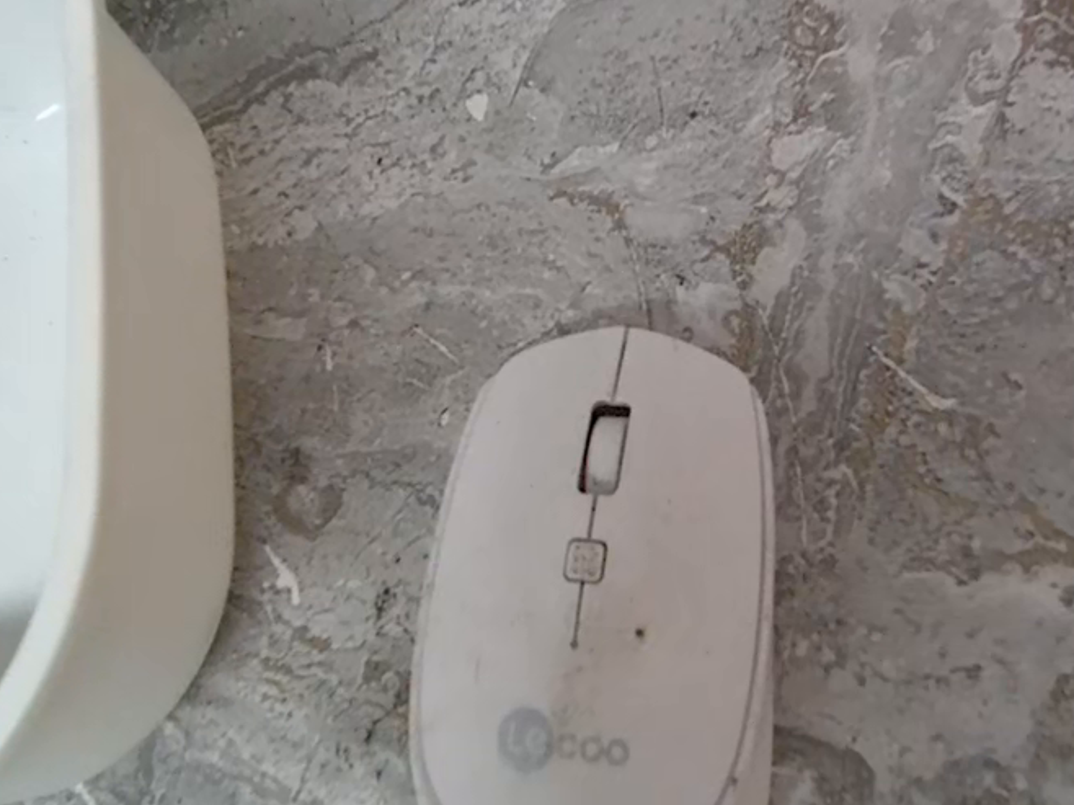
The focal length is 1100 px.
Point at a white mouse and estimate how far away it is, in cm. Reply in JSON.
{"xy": [594, 627], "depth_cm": 17.4}
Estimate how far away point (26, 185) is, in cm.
25.8
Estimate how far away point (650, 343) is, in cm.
20.2
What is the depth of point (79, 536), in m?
0.157
